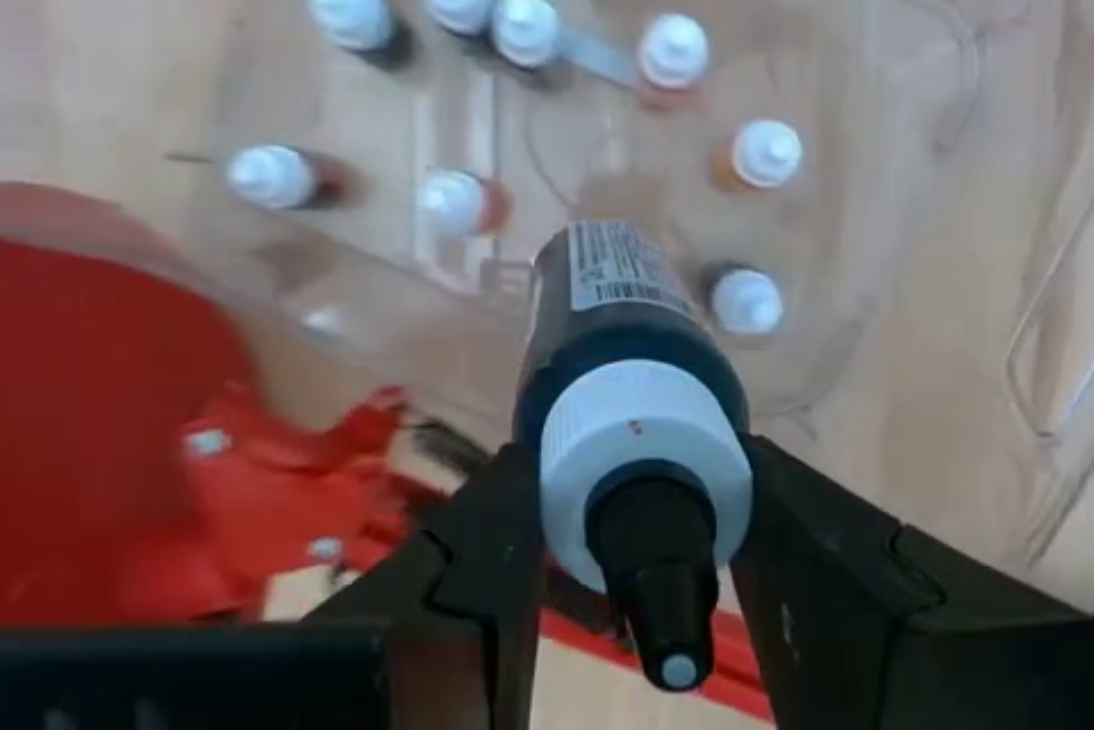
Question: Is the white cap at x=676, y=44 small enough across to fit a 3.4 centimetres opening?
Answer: yes

